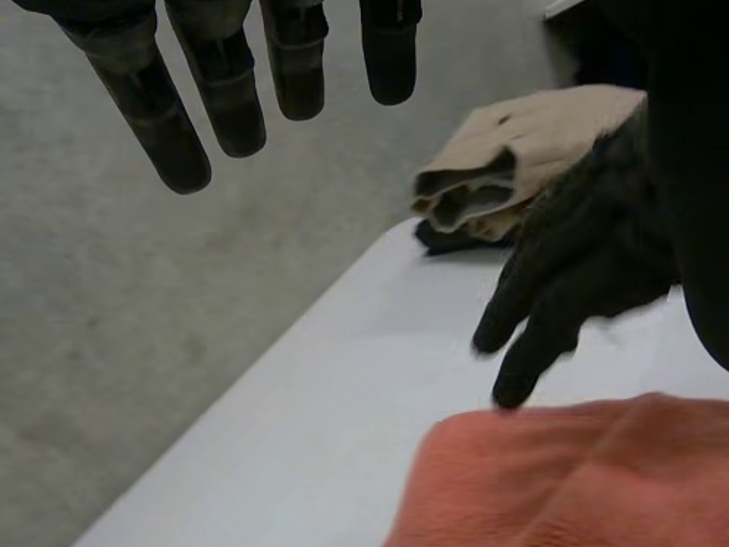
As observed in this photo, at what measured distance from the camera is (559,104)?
63.3 cm

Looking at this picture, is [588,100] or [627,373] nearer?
[627,373]

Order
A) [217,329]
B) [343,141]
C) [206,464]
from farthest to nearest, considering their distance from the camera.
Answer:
[343,141] → [217,329] → [206,464]

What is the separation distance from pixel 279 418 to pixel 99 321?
243 mm

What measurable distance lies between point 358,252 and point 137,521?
53.4 cm

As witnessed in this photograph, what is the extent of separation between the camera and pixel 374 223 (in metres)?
1.01

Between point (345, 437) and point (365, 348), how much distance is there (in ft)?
0.50

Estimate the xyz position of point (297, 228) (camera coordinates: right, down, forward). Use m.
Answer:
(-0.101, -0.068, 0.890)

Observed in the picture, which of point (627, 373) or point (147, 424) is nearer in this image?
point (627, 373)

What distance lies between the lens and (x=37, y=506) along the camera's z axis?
1.936ft

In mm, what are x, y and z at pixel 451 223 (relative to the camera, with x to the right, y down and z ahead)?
(100, -57, 662)

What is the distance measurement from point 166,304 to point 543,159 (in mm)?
475

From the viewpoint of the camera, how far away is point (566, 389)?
387mm

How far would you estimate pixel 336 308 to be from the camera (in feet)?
2.64

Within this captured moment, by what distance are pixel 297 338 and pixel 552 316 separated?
59.7 centimetres

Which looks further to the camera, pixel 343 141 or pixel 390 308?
pixel 343 141

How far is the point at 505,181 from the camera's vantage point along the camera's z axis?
576 millimetres

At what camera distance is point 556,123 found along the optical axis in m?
0.59

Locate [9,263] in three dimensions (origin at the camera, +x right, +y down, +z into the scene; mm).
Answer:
(-364, -10, 617)

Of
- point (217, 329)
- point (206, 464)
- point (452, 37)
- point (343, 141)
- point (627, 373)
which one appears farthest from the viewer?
point (452, 37)

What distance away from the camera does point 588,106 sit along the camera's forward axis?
0.62 metres

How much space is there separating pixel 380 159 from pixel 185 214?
408mm

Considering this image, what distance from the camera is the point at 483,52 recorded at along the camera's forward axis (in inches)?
54.25
